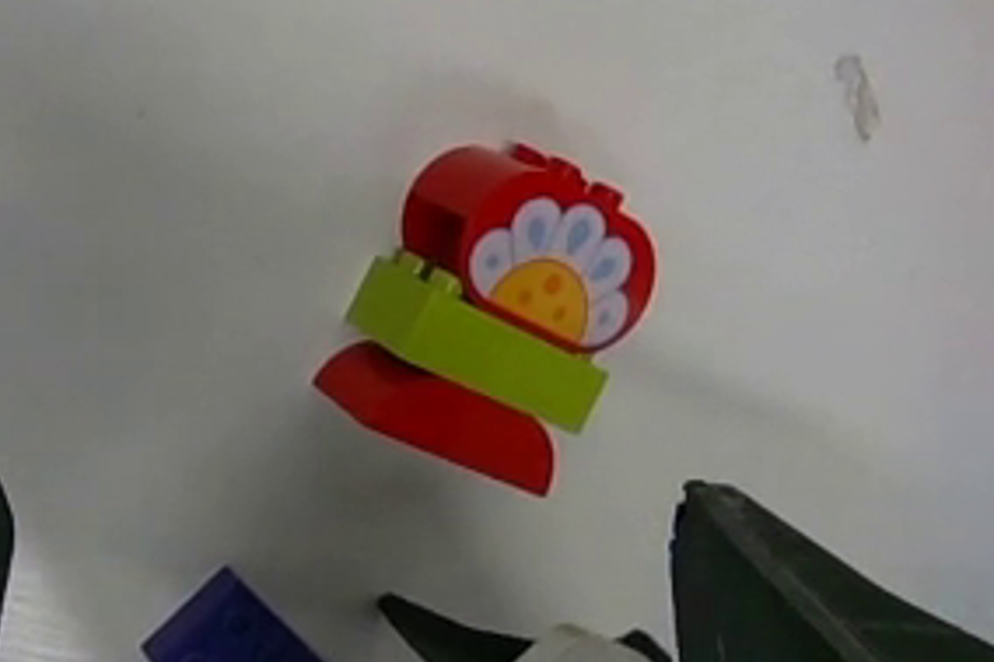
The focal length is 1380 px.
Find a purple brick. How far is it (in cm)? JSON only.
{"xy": [225, 653], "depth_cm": 36.5}
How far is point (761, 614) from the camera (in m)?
0.110
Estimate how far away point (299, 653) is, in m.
0.376
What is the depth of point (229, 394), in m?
0.352
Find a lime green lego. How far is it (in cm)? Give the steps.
Location: (414, 306)
Edges: (365, 284), (593, 408)
Apparent size = √((593 − 365)² + (408 − 284)²) = 260 px
Real size ≈ 6.9 cm
Distance = focal length × real size ÷ apparent size = 1380 × 6.9 ÷ 260 = 36.6 cm
